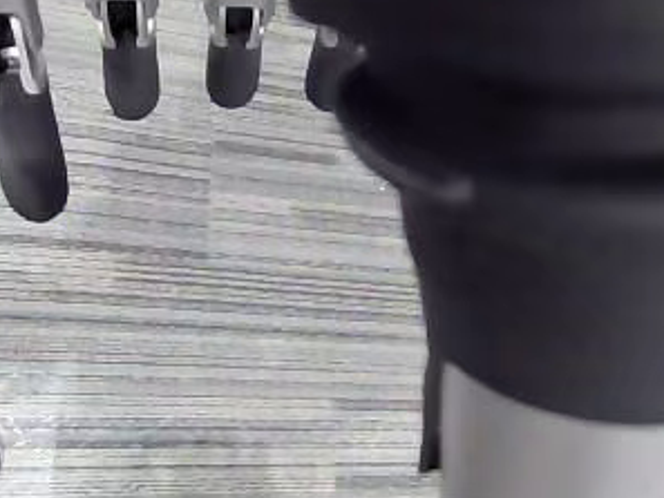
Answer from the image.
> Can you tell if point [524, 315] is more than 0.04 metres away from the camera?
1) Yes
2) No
1) Yes
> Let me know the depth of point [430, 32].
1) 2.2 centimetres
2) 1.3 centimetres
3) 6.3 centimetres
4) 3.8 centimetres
3) 6.3 centimetres
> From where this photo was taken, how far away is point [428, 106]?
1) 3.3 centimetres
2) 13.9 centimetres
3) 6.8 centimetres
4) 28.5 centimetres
3) 6.8 centimetres
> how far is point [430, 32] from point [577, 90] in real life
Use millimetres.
13 millimetres
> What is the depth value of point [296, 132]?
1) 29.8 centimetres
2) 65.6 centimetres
2) 65.6 centimetres
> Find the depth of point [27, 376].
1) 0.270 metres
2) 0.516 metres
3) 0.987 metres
2) 0.516 metres
